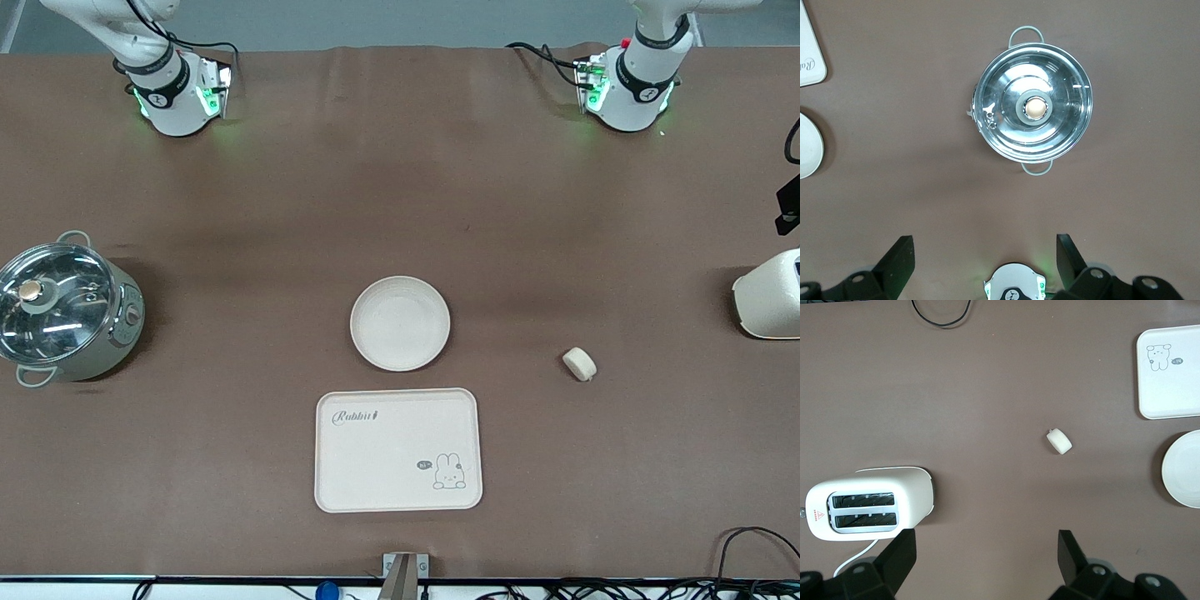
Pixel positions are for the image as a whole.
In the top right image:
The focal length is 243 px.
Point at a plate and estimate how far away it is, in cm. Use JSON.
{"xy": [808, 147], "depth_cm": 65.7}
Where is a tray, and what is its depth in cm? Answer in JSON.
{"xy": [809, 55], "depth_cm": 60.0}
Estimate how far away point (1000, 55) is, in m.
0.459
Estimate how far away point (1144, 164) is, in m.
0.651
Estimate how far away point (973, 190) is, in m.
0.683
